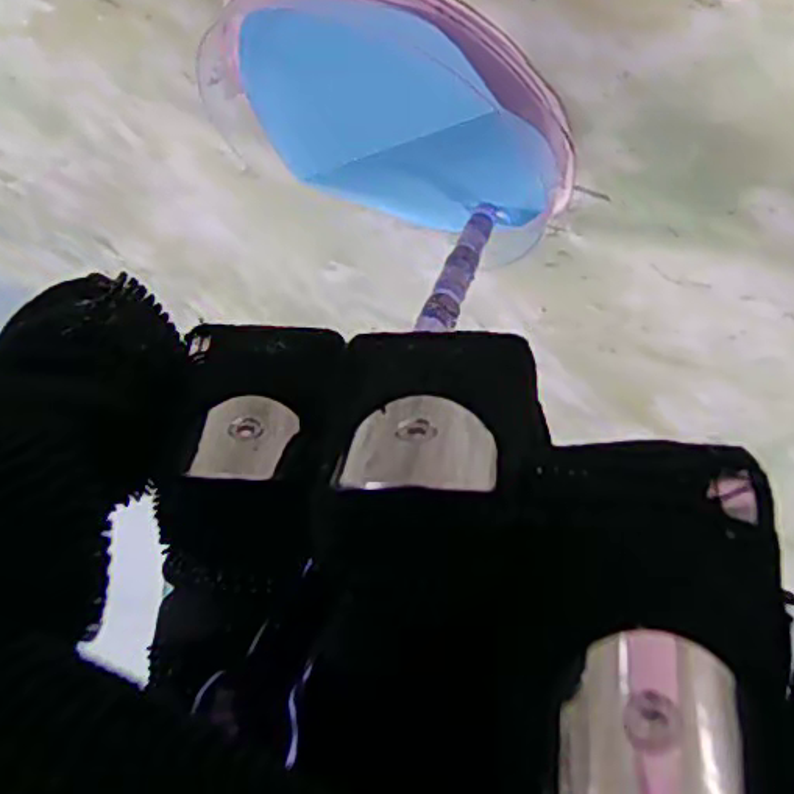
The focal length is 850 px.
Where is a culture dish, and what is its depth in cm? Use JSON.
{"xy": [534, 108], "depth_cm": 17.7}
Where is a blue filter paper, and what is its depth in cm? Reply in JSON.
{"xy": [386, 116], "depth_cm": 19.8}
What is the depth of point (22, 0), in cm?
22.4
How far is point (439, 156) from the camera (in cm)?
20.3
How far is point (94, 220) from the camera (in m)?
0.35
